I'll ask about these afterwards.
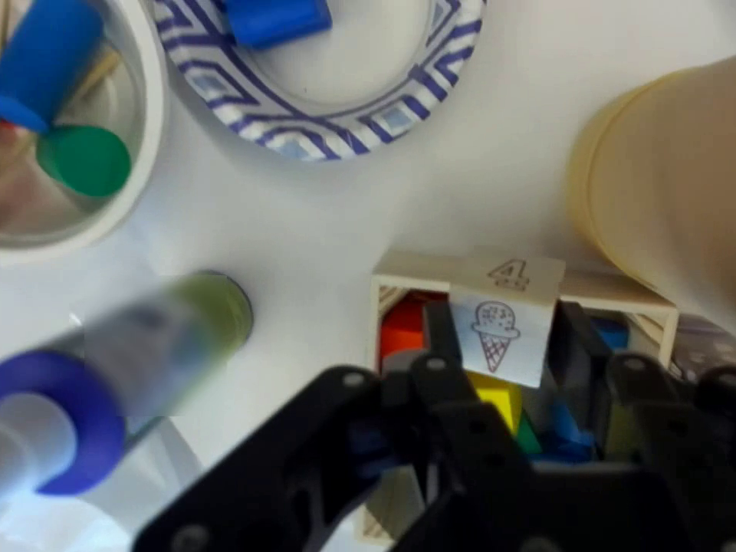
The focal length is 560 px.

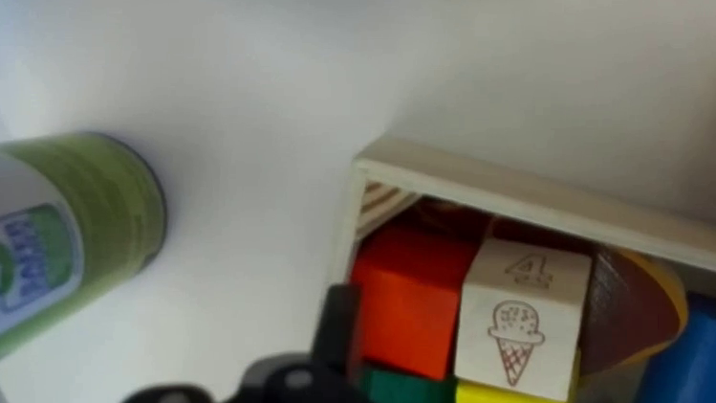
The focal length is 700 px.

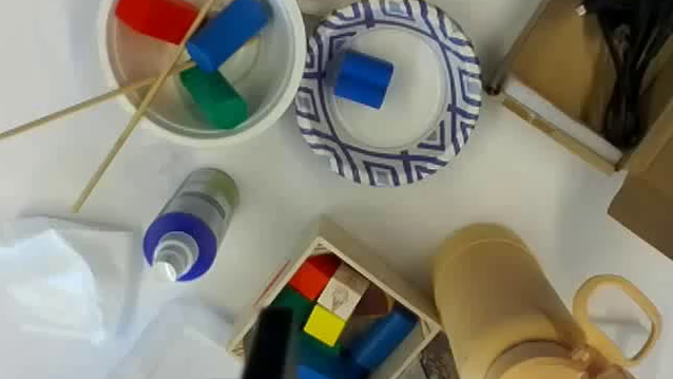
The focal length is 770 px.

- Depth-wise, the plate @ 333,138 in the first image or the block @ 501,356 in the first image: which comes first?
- It looks like the block is nearer.
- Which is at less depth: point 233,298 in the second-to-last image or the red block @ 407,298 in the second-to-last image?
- Closer: the red block @ 407,298 in the second-to-last image
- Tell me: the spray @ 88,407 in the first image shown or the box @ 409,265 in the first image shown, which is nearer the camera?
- The spray is closer to the camera.
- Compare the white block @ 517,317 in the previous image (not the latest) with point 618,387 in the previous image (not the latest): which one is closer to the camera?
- Should be the white block @ 517,317 in the previous image (not the latest).
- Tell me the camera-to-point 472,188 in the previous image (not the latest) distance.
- 17 centimetres from the camera.
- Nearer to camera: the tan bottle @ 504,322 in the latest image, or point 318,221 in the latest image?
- The tan bottle @ 504,322 in the latest image, it seems.
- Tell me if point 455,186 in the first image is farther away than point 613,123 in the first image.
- yes
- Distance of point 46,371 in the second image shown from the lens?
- That's 24 centimetres.
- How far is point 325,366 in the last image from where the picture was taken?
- Roughly 66 centimetres from the viewpoint.
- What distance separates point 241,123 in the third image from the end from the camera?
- Point 241,123 in the third image from the end sits about 26 centimetres away.
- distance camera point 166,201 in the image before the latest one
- Close to 23 centimetres.
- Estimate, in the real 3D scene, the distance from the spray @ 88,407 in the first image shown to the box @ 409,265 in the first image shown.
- Estimated: 14 centimetres.
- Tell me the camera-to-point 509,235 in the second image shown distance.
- 20 centimetres, roughly.
